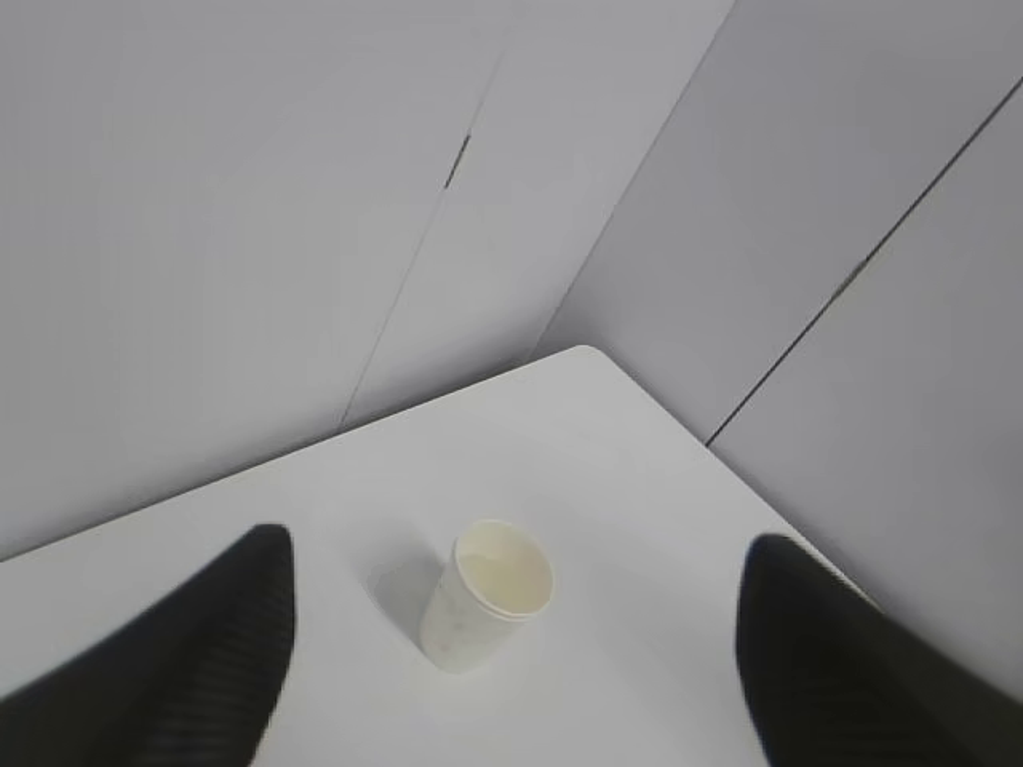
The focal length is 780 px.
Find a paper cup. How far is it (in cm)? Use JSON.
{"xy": [496, 584], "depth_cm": 55.3}
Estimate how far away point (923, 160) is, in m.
0.72
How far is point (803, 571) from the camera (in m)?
0.10
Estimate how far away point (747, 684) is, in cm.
11.6
